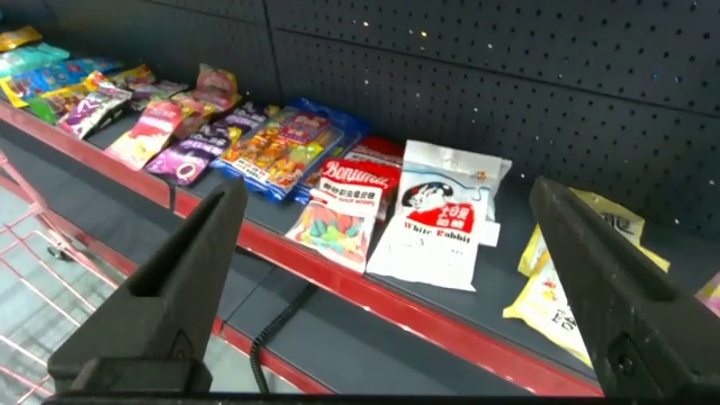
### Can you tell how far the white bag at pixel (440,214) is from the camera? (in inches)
20.1

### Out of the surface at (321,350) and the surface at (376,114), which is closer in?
surface at (376,114)

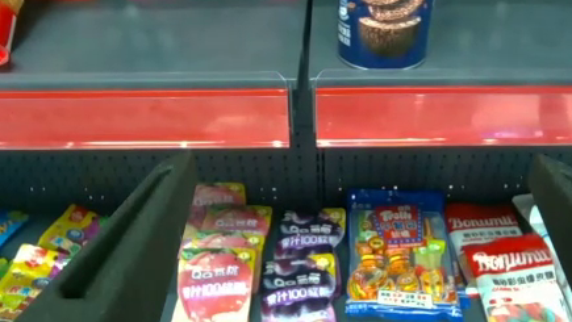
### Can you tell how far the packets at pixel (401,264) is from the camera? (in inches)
23.8

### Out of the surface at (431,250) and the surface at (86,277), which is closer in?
surface at (86,277)

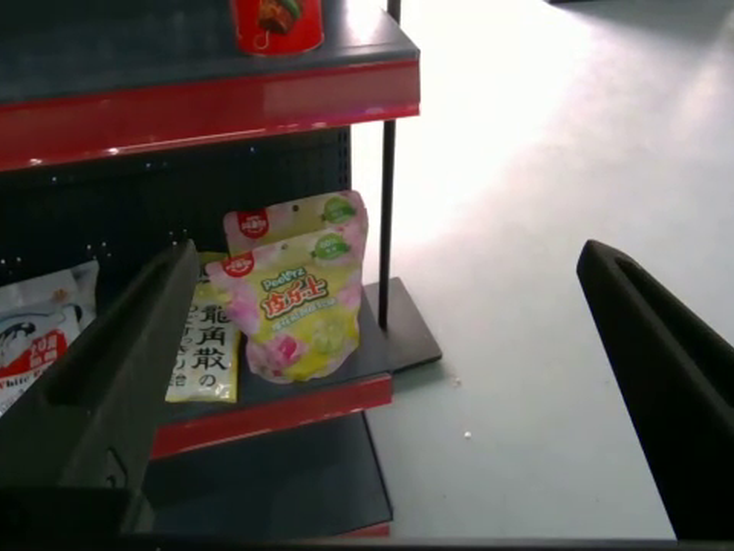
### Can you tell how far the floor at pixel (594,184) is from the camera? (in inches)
70.8

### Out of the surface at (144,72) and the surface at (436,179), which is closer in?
surface at (144,72)

